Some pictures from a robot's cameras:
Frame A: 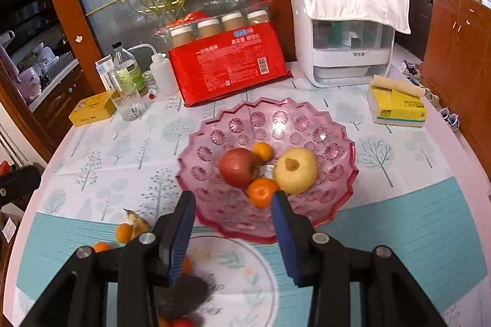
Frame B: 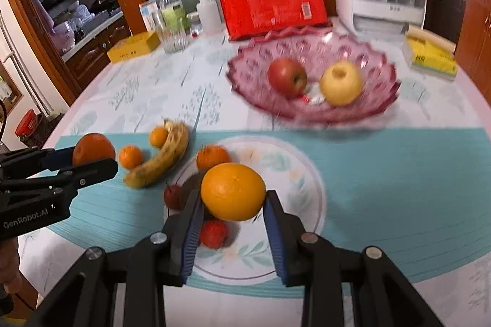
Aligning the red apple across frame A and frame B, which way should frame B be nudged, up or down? down
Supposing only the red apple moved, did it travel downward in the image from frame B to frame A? yes
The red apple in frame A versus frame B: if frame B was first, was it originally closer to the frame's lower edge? no
